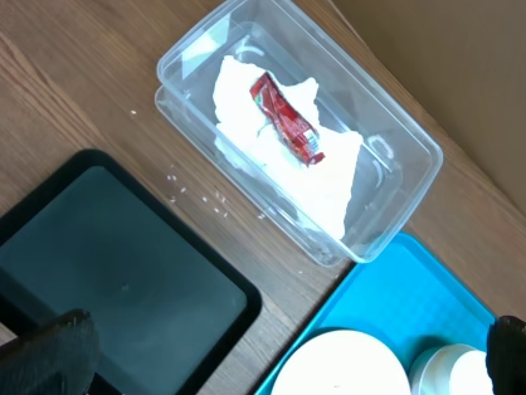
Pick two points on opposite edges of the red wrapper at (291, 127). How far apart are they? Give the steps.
Real span ≈ 13.4 cm
Edge pixels: (255, 83), (319, 160)
Span in the image = √((319 − 255)² + (160 − 83)²) = 100 px
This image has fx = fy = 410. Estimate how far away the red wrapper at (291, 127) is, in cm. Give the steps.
Distance from the camera = focal length × real span / span in the image = 410 × 13.4 / 100 = 54.9 cm
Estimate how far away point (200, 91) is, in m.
0.532
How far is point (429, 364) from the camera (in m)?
0.512
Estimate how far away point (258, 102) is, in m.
0.543
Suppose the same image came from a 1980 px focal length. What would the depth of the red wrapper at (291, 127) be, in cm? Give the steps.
Distance from the camera = focal length × real span / span in the image = 1980 × 13.4 / 100 = 265.3 cm
